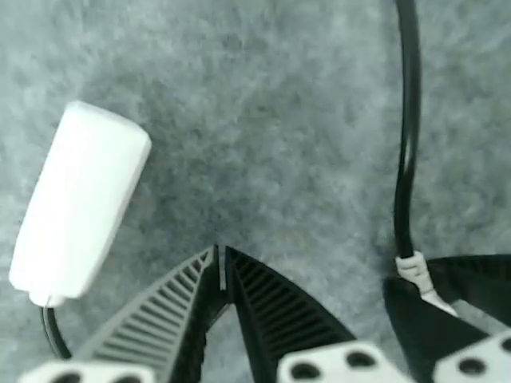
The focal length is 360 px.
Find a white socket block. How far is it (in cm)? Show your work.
Pixel: (94, 163)
Opposite edges: (37, 304), (113, 114)
Apparent size = √((113 - 37)² + (304 - 114)²) = 205 px
Physical size ≈ 5.9 cm
Distance = focal length × physical size / apparent size = 360 × 5.9 / 205 = 10.4 cm
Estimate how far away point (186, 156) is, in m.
0.12
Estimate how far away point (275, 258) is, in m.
0.13
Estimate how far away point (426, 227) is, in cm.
13.6
